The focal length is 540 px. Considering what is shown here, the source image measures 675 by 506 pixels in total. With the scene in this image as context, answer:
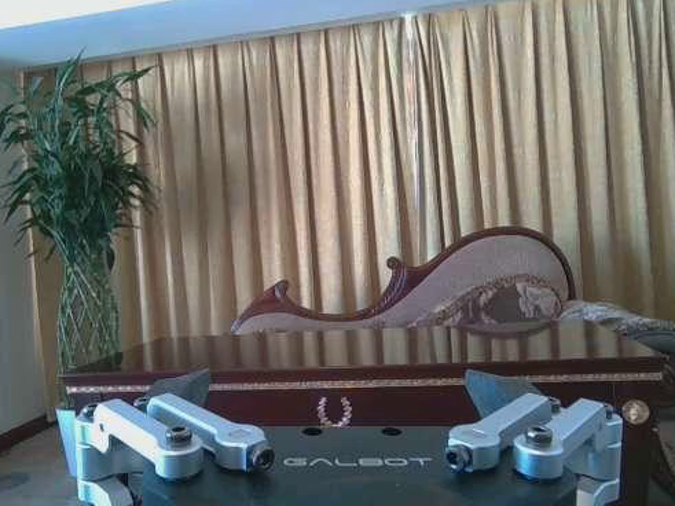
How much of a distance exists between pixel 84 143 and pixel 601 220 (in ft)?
9.187

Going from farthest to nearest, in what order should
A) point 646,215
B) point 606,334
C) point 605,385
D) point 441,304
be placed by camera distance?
point 646,215 → point 441,304 → point 606,334 → point 605,385

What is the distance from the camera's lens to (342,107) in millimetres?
3211

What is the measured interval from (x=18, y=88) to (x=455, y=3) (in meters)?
2.731

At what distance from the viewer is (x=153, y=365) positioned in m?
1.178

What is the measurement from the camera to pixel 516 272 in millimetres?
2470

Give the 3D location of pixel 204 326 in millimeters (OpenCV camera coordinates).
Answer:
(-841, 464, 3353)

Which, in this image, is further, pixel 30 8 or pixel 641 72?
pixel 641 72

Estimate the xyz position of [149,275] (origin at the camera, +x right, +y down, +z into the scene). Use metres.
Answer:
(-1.201, 0.145, 3.373)

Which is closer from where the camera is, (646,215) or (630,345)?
(630,345)

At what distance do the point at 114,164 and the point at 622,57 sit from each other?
2801 millimetres

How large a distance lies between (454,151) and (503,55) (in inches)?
24.07

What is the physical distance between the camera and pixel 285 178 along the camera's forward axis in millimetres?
3263

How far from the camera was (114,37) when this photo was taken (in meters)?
2.912

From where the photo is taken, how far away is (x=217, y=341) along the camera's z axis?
4.728ft

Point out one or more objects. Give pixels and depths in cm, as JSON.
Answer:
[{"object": "gold emblem", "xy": [333, 410], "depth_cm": 105.3}]

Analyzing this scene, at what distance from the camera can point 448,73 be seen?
3152 millimetres

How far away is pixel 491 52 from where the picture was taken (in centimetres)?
312.1
